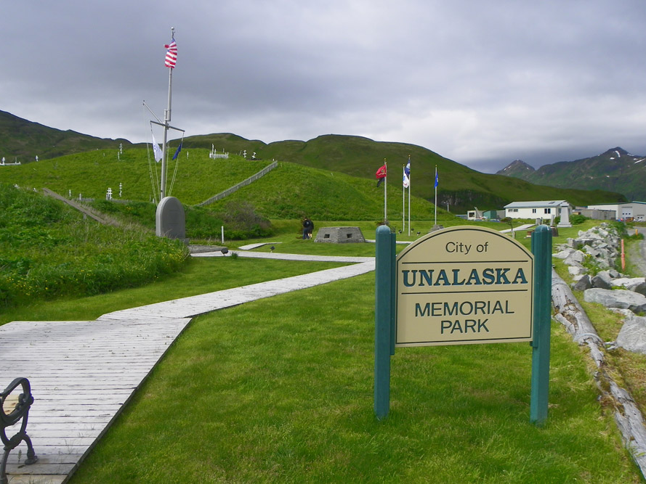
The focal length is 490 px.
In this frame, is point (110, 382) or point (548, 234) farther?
point (110, 382)

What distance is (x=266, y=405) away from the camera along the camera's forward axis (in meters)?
4.41

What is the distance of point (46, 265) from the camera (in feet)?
35.4

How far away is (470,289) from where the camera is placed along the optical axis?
410 cm

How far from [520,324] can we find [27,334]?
655 centimetres

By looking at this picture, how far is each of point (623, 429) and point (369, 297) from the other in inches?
229

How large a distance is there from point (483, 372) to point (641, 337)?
210 centimetres

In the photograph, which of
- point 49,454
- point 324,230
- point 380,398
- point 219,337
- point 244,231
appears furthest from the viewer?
point 244,231

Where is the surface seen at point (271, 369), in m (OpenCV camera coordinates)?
(-0.56, 1.39, 5.36)

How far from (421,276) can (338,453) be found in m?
1.50

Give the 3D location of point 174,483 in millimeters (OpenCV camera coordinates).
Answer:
(-978, 1588, 3218)

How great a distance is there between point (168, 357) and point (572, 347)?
484 cm

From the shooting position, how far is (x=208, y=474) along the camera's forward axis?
3.31m

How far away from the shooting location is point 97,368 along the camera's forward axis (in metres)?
5.43

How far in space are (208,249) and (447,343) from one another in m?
17.2

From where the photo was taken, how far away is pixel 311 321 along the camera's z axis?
24.8 feet

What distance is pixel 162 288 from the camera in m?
11.2

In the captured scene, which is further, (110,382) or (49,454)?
(110,382)

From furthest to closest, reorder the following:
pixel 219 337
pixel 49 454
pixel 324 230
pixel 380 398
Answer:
pixel 324 230
pixel 219 337
pixel 380 398
pixel 49 454

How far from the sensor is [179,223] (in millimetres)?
19467

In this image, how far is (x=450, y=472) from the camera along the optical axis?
3.36 metres

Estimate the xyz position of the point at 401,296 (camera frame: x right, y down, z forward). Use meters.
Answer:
(0.63, 0.44, 4.01)
